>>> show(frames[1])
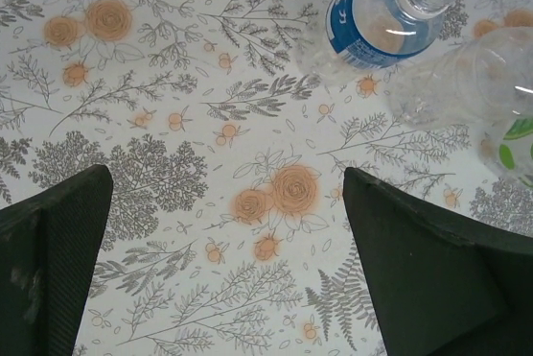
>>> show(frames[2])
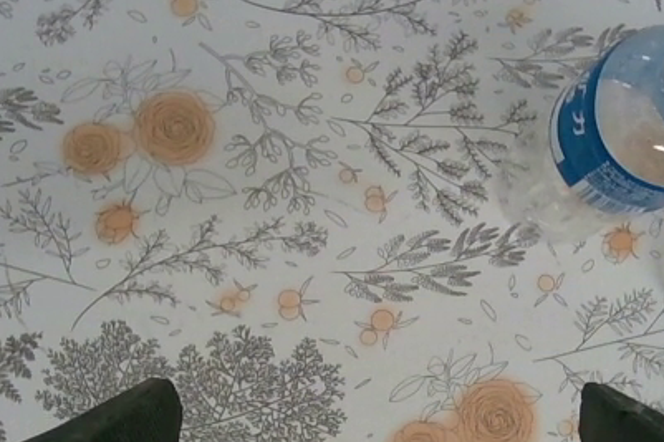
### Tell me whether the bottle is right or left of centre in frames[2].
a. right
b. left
a.

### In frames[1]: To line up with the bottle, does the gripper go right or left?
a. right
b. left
a.

